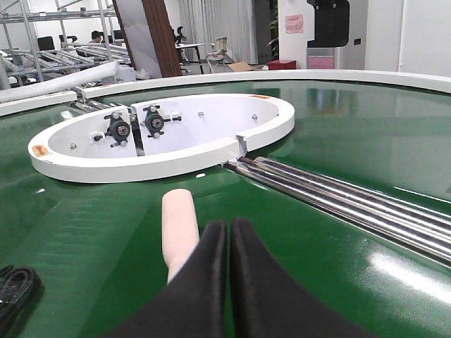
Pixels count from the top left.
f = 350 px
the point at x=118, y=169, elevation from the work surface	29 millimeters.
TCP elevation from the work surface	179 millimeters.
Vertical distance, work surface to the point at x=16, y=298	16 millimeters.
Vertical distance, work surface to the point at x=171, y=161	34 millimeters.
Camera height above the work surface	249 millimeters.
